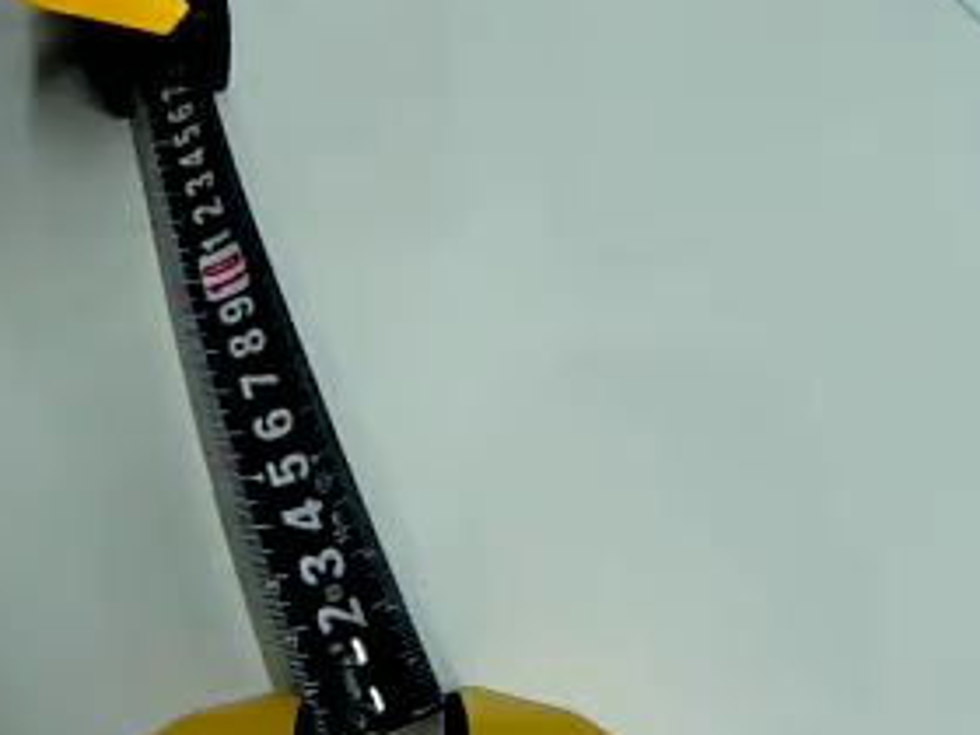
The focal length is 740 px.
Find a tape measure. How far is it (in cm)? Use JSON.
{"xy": [330, 617], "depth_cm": 12.0}
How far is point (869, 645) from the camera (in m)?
0.125
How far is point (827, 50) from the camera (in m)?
0.226
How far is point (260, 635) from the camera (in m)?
0.130
